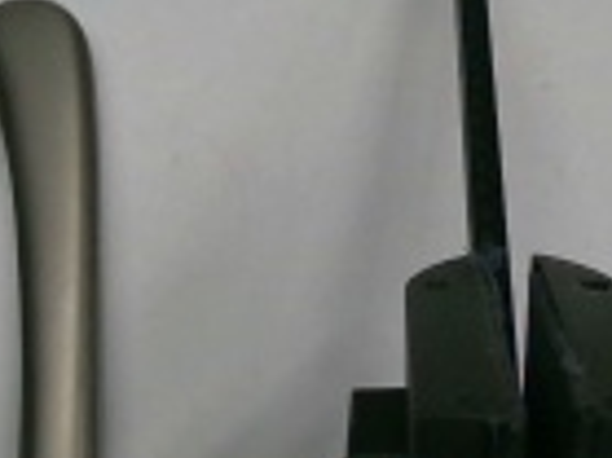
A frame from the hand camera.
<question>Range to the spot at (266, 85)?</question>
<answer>About 18.6 centimeters</answer>
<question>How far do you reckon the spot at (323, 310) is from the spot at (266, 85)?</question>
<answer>About 5.1 centimeters</answer>
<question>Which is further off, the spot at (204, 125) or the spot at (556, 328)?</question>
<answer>The spot at (204, 125)</answer>
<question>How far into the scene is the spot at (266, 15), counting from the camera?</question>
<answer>About 19.8 centimeters</answer>
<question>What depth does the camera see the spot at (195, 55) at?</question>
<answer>About 19.1 centimeters</answer>
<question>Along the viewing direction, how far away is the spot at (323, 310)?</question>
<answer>About 15.7 centimeters</answer>
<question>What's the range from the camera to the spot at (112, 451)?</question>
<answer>About 14.3 centimeters</answer>
